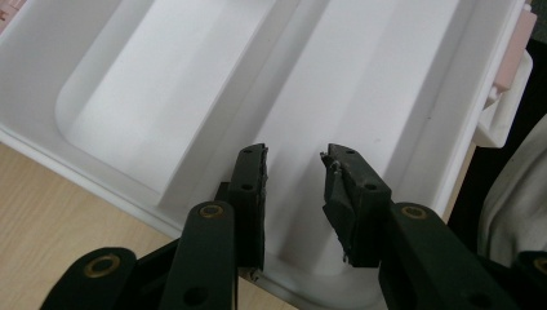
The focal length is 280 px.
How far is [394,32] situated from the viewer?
0.422ft

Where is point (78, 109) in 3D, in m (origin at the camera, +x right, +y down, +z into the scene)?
(-0.088, -0.021, 0.124)

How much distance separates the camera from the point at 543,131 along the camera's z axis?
264 mm

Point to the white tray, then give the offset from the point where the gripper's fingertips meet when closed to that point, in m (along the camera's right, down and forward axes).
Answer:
(160, 97), offset (-0.061, -0.033, 0.013)

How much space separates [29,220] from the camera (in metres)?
0.216

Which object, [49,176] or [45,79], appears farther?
[49,176]

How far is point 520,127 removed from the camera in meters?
0.283

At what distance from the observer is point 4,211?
0.217 m

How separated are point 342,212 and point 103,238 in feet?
0.677

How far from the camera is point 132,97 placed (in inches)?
4.97

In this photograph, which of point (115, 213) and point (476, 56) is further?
point (115, 213)

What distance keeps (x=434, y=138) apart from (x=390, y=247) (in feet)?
0.178

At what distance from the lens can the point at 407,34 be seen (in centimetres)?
12.8

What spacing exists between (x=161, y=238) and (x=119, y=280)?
0.571ft

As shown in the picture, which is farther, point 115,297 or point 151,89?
point 151,89

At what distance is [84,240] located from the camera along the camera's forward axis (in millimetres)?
213

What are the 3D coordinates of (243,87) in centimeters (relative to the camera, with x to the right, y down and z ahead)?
(-1.3, -3.0, 12.3)

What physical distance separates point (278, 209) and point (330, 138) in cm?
3.8
